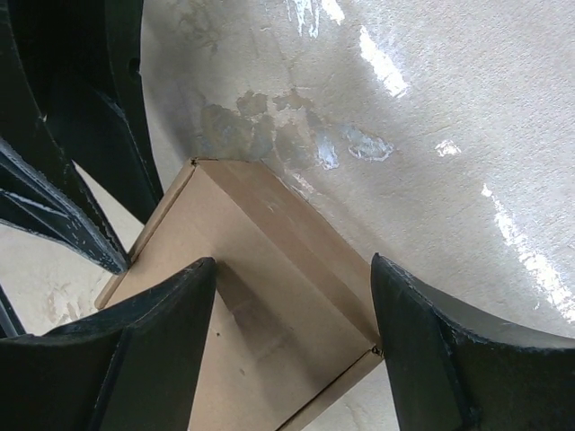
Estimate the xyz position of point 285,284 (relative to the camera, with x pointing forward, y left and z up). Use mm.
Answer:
(138, 4, -25)

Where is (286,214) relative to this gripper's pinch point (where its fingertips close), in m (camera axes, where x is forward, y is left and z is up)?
(0.018, 0.003, 0.021)

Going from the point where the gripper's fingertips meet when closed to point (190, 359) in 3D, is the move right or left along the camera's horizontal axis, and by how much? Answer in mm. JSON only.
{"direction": "left", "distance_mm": 33}

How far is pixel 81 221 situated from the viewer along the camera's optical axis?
0.140m

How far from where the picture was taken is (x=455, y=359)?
0.232 ft

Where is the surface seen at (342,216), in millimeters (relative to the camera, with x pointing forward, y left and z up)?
(189, -26, 2)

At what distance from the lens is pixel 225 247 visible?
0.482 feet

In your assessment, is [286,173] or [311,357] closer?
[311,357]

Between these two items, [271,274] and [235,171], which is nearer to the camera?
[271,274]

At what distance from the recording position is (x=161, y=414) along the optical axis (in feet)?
0.297

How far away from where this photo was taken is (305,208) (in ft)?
0.620

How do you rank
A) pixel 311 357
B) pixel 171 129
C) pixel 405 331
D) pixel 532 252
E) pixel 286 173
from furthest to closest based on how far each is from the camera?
1. pixel 171 129
2. pixel 286 173
3. pixel 532 252
4. pixel 311 357
5. pixel 405 331

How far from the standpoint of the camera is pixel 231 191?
0.148 metres

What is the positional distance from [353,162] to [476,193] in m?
0.061

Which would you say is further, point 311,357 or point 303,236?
point 303,236

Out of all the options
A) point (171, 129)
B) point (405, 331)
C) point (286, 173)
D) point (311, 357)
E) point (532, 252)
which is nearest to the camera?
point (405, 331)

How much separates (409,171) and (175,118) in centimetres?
14.7

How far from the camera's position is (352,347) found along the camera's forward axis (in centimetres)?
13.0

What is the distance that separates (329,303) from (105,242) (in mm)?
97

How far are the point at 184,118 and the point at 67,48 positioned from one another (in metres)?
0.094

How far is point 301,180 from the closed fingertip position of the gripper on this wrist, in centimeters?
6.2

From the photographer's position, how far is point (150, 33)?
224 mm

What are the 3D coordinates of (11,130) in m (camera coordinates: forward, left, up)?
(0.104, 0.085, 0.027)

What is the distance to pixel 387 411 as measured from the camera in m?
0.192

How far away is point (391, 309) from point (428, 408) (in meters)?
0.035

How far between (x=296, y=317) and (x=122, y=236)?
0.171 m

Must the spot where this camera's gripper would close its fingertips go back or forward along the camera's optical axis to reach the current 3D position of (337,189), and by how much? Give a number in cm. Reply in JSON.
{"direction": "forward", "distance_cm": 4.0}
